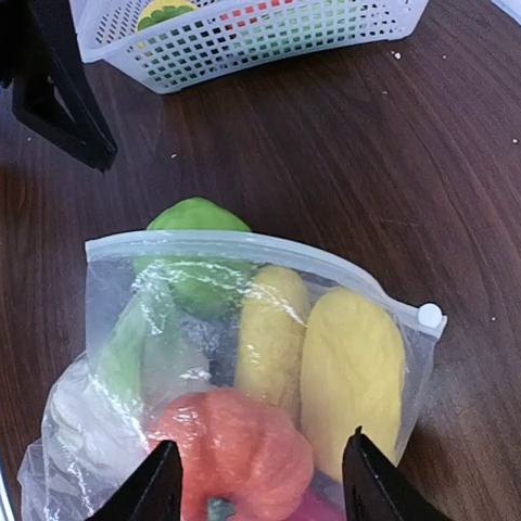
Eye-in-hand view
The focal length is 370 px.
Q1. What's the along-axis gap between the gripper tips and the basket at column 215, row 40? Give it in cm.
A1. About 26.9 cm along the axis.

Q2. Does the end effector need a leftward or rightward shift to align with the basket at column 215, row 40?
A2. I'm going with left.

Q3. Work out whether, in its camera frame, the gripper shifts up or down to point straight at the basket at column 215, row 40.
A3. That's a move up.

